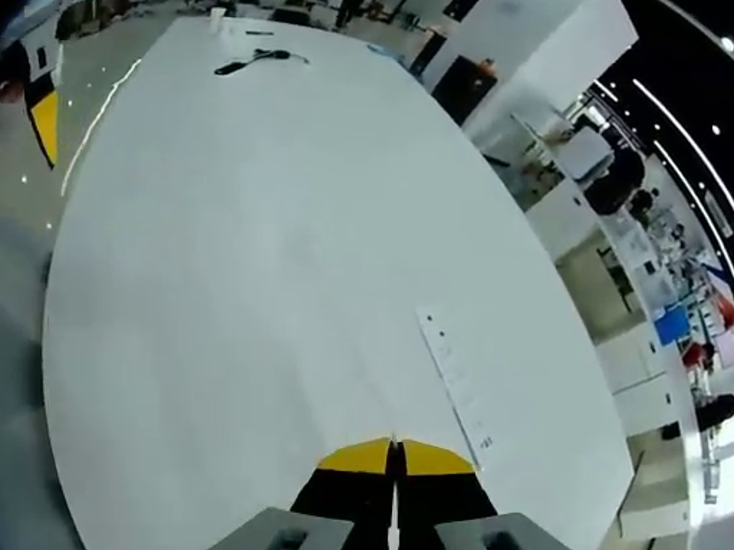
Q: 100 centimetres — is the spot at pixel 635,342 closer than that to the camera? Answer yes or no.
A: no
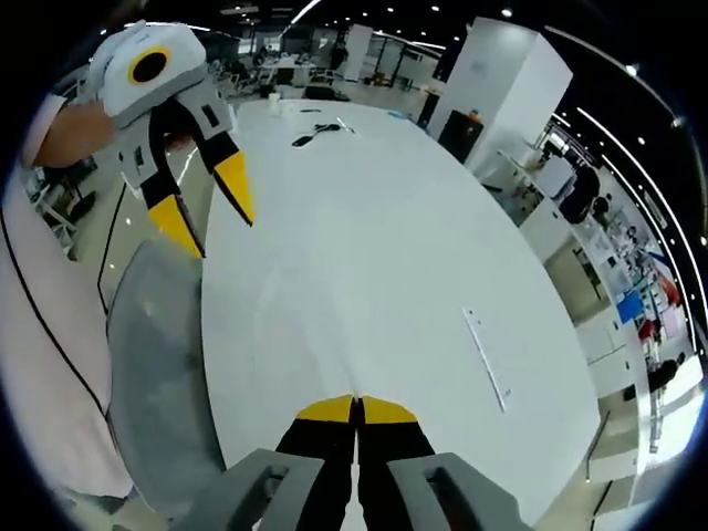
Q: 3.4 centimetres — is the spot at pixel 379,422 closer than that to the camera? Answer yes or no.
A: no
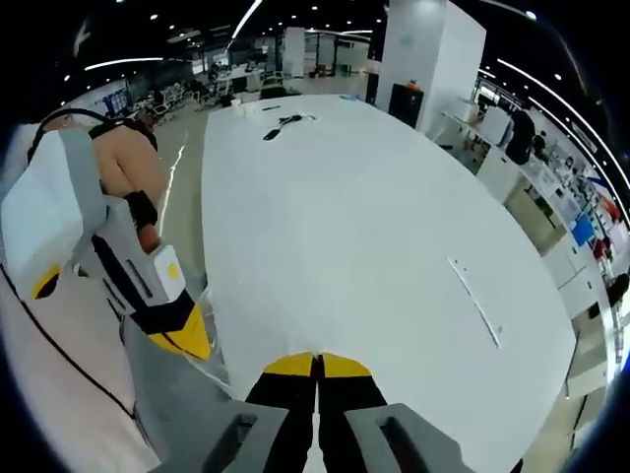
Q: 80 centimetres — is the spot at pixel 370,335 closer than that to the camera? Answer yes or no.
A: yes
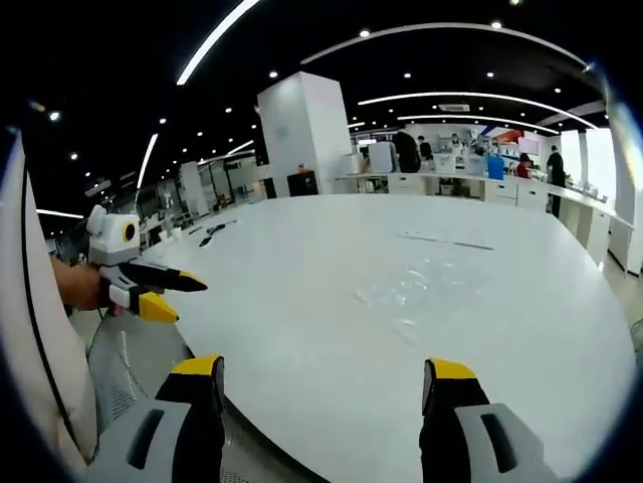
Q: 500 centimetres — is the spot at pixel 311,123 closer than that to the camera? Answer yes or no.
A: yes
